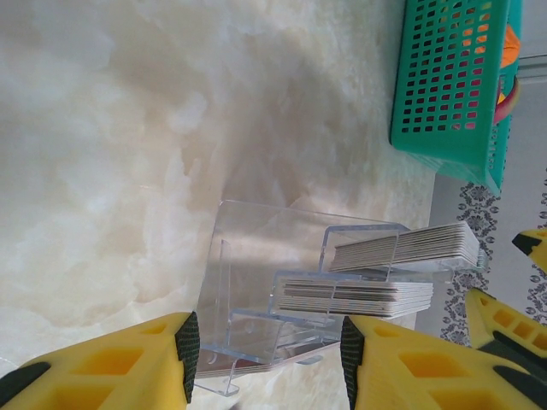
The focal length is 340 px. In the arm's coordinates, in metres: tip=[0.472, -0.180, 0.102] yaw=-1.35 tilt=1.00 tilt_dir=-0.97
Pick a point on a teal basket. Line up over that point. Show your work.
Teal basket: at (449, 76)
Where the gripper would land: (109, 272)
Error right in the picture: about 0.334 m
Error up in the picture: about 0.137 m
Picture right, in the arm's axes = (cos(yaw), sin(yaw)) = (cos(-1.35), sin(-1.35)) = (0.219, -0.976)
Picture up, in the arm's axes = (-sin(yaw), cos(yaw)) = (0.976, 0.219)
Move = error right * picture right + error up * picture up = 0.334 * (0.219, -0.976) + 0.137 * (0.976, 0.219) = (0.207, -0.296) m
Target = tip + move = (0.472, -0.180) + (0.207, -0.296) = (0.679, -0.476) m
Distance to move = sqrt(0.207^2 + (-0.296)^2) = 0.361 m
Lined up before moving (within 0.02 m)? 0.361 >= 0.02, so no
